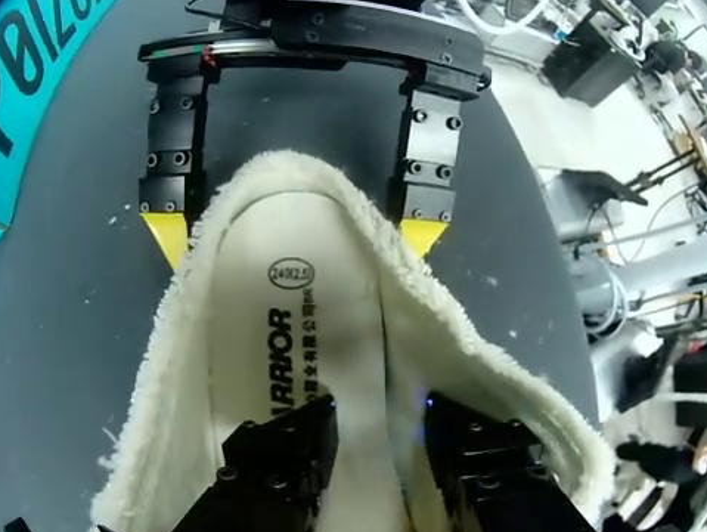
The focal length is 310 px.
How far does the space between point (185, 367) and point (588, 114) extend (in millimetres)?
2572

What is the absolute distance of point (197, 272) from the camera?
0.105 metres

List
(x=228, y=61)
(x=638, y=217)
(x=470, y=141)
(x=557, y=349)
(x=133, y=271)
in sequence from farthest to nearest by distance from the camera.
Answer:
(x=638, y=217), (x=470, y=141), (x=557, y=349), (x=133, y=271), (x=228, y=61)

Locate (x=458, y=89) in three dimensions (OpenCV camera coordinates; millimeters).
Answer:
(38, -69, 101)

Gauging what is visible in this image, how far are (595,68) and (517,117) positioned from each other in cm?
72.0

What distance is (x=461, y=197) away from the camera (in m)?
0.172

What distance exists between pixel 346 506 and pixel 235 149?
0.173 metres

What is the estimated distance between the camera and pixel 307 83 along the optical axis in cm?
17.6

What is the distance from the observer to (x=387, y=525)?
0.085 meters

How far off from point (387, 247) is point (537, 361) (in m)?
0.123

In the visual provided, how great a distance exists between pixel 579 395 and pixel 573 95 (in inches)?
84.81

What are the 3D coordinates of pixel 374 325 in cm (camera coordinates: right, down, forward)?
(0.8, 2.2, 11.5)

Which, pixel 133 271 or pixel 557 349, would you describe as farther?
pixel 557 349

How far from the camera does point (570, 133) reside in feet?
4.712

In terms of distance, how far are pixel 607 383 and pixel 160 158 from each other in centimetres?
103.5

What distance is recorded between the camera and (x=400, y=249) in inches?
4.25

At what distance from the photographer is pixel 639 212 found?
1430 millimetres

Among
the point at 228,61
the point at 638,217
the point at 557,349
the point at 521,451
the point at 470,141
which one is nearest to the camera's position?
the point at 521,451

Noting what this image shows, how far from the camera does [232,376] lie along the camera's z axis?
0.107 meters

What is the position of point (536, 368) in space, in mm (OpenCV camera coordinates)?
(106, 59, 152)

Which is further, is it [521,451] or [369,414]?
[369,414]

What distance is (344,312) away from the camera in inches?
4.64

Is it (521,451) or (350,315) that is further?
(350,315)
